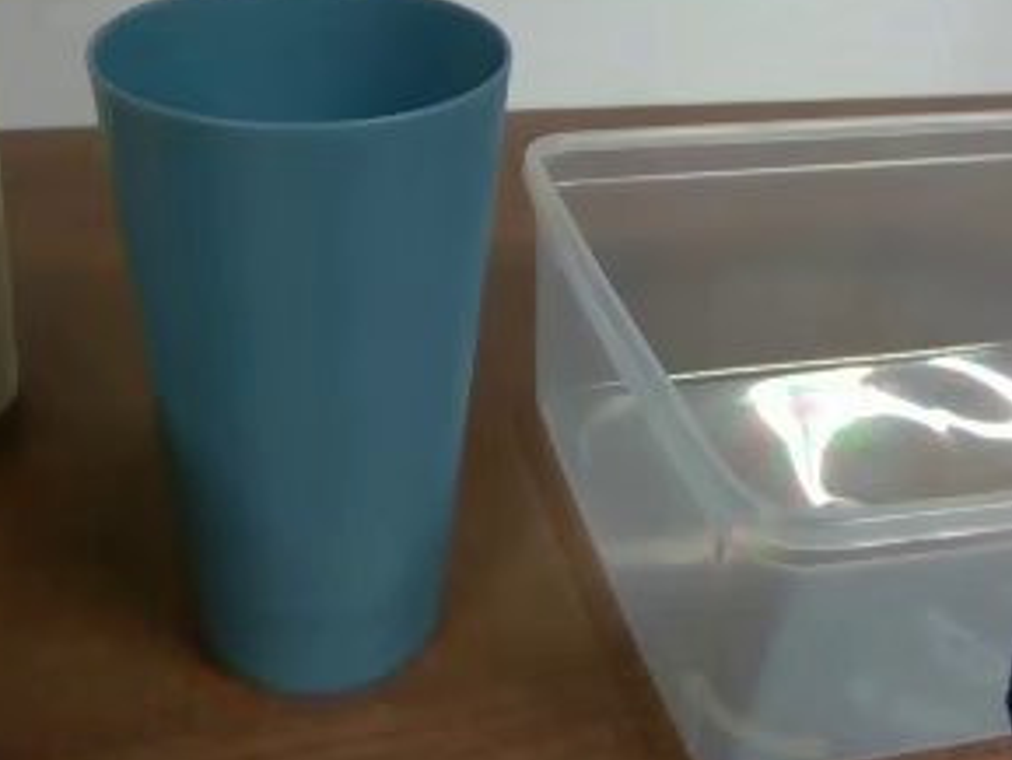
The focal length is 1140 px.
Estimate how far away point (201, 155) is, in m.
0.212
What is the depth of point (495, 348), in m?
0.434
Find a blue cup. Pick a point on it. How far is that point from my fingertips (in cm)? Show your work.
Where the fingertips would meet: at (471, 646), depth ≈ 9.5 cm
Blue cup: at (295, 96), depth ≈ 28.8 cm
Ahead = object depth − fingertip depth = 28.8 − 9.5 = 19.3 cm
Right of the fingertips ≈ -4.6 cm
Down from the fingertips ≈ -7.1 cm
Total distance = √(ahead² + right² + down²) = √(19.3² + (-4.6)² + (-7.1)²) = 21.1 cm
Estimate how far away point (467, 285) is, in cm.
24.8
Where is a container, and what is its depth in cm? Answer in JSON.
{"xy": [936, 369], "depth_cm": 43.8}
